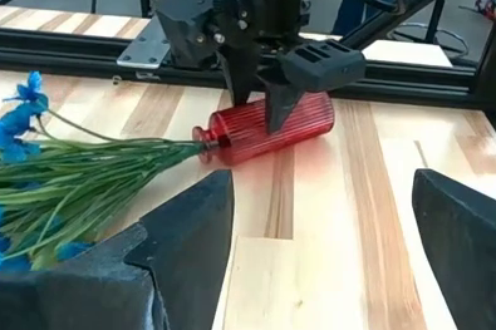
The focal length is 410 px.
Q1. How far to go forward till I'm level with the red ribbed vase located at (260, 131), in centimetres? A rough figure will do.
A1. 25

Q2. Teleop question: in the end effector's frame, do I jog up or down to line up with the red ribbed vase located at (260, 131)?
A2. down

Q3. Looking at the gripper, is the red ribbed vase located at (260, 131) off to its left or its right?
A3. left

